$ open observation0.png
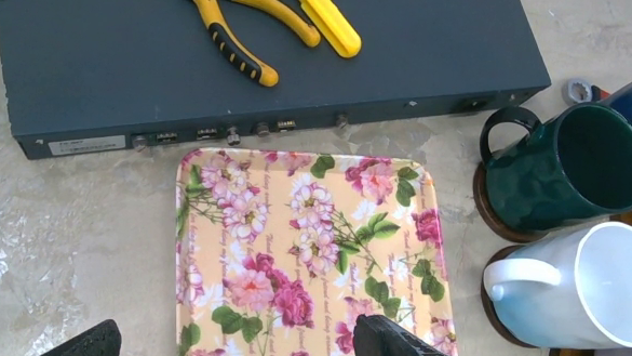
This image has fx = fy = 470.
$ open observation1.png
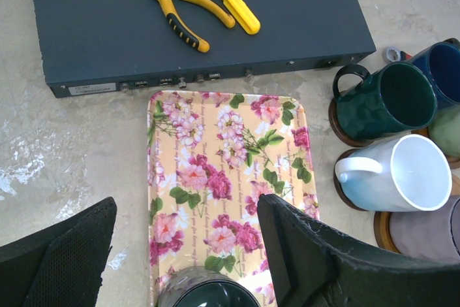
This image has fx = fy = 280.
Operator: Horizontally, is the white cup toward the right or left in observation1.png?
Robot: Right.
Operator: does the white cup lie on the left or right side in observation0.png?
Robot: Right.
